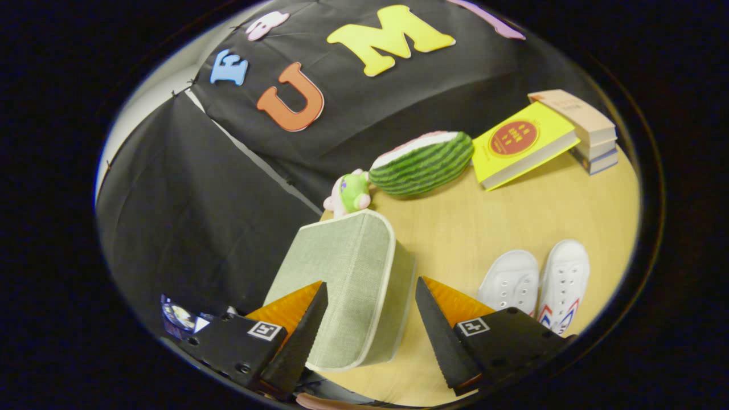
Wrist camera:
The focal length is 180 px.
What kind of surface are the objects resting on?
They are resting on a light wood-coloured tabletop.
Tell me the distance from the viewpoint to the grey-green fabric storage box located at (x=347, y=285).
~19.8 cm.
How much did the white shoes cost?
Can't tell from the photo.
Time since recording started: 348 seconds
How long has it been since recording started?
348 seconds
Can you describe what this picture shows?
A fisheye view from above a gripper shows a grey-green box, a pair of white shoes, some books, a watermelon-shaped object and a small plush toy on a table, with colourful letters on black fabric behind.
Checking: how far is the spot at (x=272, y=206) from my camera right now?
~96.3 cm.
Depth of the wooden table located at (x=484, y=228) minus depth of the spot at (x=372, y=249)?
~5.7 cm.
